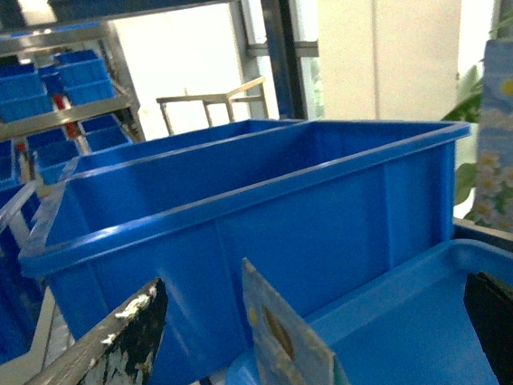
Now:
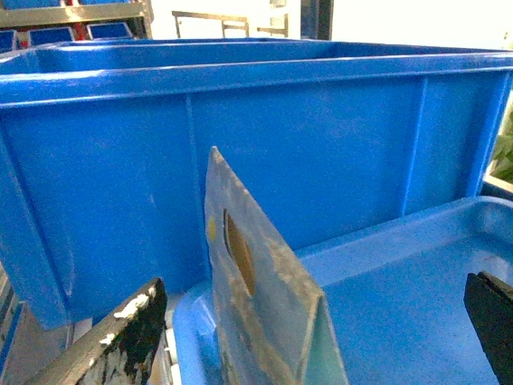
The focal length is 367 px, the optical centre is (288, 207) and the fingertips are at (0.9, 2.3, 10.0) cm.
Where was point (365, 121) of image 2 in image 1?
[348, 204]
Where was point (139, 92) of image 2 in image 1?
[182, 226]
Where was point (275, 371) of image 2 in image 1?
out of view
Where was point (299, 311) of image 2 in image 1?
[323, 365]
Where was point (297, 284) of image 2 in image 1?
[320, 351]
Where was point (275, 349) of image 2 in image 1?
out of view
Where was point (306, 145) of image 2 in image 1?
[307, 231]
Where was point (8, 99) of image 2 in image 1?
[93, 252]
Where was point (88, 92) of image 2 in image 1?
[144, 234]
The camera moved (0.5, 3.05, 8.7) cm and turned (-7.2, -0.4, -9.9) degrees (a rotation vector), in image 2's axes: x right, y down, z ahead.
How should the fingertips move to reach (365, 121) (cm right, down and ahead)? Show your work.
In image 1: (348, 204)
Lens distortion: small
Corrected for the turn = (348, 204) rotated by (7.2, 0.4, 9.9) degrees = (355, 169)
Parallax in y = 169 − 121 = 48 px
Pixels from centre = 169 − 207 = -38 px
Depth = (focal length × move down − pixels from centre × move ahead) ÷ parallax = (367 × 3.05 − (-38) × 8.7) ÷ 48 = (1119.35 − (-330.6)) ÷ 48 = 1449.95 ÷ 48 = 30.2 cm
Right of the camera = (x − centre x) × depth ÷ focal length = (365 − 288) × 30.2 ÷ 367 = 6.3 cm
Down from the camera = (y − centre y) × depth ÷ focal length = (121 − 207) × 30.2 ÷ 367 = -7.1 cm
Offset = (right, down, depth) − fingertips = (6.3, -7.1, 30.2) − (0.9, 2.3, 10.0) = (5.4, -9.4, 20.2) cm
Would the fingertips close on that exact spot? no
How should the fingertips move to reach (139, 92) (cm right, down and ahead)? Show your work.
In image 1: (182, 226)
Lens distortion: small
Corrected for the turn = (182, 226) rotated by (7.2, 0.4, 9.9) degrees = (187, 162)
Parallax in y = 162 − 92 = 70 px
Pixels from centre = 162 − 207 = -45 px
Depth = (focal length × move down − pixels from centre × move ahead) ÷ parallax = (367 × 3.05 − (-45) × 8.7) ÷ 70 = (1119.35 − (-391.5)) ÷ 70 = 1510.85 ÷ 70 = 21.6 cm
Right of the camera = (x − centre x) × depth ÷ focal length = (139 − 288) × 21.6 ÷ 367 = -8.8 cm
Down from the camera = (y − centre y) × depth ÷ focal length = (92 − 207) × 21.6 ÷ 367 = -6.8 cm
Offset = (right, down, depth) − fingertips = (-8.8, -6.8, 21.6) − (0.9, 2.3, 10.0) = (-9.7, -9.1, 11.6) cm
Would the fingertips close on that exact spot? no
